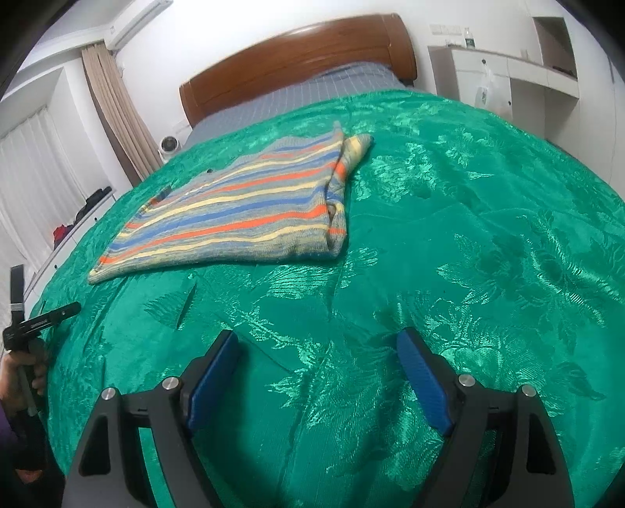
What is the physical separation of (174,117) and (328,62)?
147.1cm

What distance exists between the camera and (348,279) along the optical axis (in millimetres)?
129

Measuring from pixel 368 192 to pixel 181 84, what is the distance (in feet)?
7.342

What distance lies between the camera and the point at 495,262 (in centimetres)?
10.4

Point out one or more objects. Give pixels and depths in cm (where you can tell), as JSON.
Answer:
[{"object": "wooden headboard", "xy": [297, 59]}, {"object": "striped sweater", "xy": [242, 211], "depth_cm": 21.0}, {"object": "bedspread", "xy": [469, 242], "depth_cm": 11.9}]

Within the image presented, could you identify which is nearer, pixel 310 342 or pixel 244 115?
pixel 310 342

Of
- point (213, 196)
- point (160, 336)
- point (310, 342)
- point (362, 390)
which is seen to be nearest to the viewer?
point (362, 390)

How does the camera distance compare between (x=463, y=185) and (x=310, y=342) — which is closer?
(x=310, y=342)

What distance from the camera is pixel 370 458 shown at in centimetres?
6.5

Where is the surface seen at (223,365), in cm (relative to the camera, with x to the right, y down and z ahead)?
(-3.8, 4.0, 8.9)

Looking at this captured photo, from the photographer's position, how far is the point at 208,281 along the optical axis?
6.35 inches

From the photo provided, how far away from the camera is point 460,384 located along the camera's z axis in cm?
6.3

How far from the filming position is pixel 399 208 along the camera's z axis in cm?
16.0

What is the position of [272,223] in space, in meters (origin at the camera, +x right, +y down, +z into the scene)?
(-0.032, -0.033, 0.176)

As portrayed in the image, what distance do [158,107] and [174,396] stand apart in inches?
101.95

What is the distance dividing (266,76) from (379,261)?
5.840ft

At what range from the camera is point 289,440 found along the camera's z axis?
0.077 m

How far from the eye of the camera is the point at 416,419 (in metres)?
0.072
